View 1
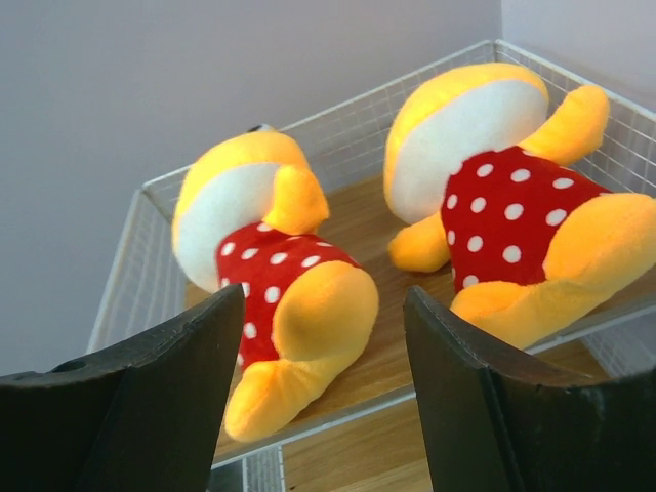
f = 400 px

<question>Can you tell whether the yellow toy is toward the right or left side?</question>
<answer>Right</answer>
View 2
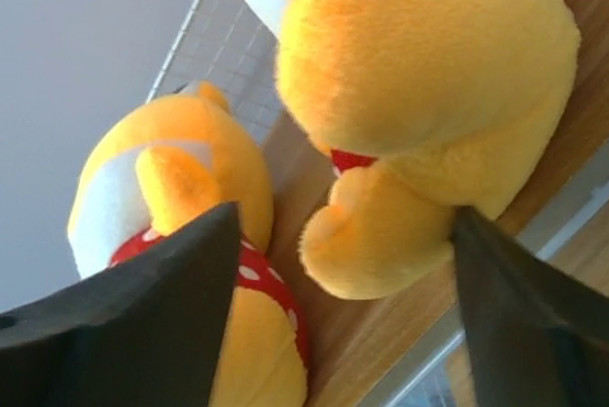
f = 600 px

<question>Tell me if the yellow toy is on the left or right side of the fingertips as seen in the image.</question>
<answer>Right</answer>
